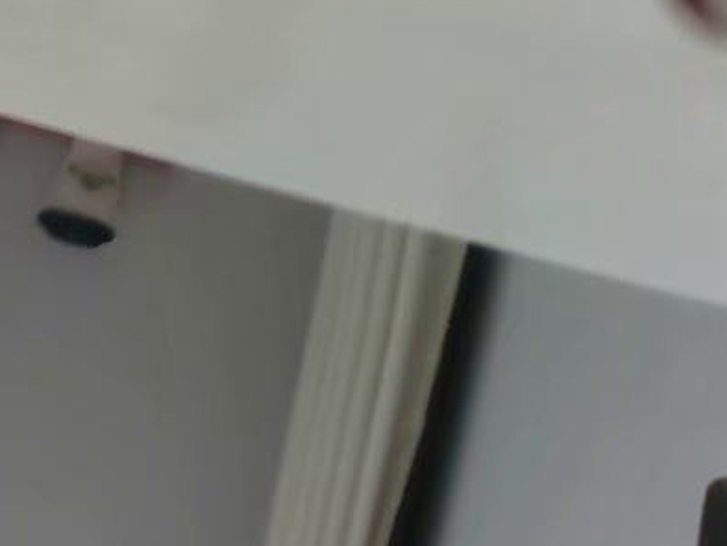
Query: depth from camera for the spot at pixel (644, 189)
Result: About 43.2 centimeters
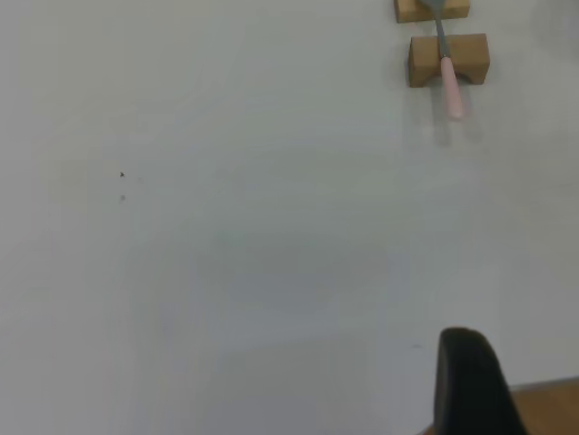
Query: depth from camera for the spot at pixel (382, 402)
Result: About 45.5 centimeters
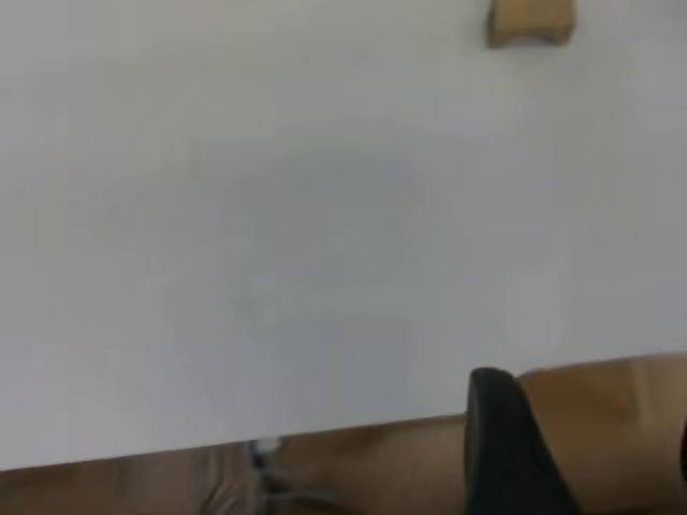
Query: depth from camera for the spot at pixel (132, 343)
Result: About 49.2 centimeters
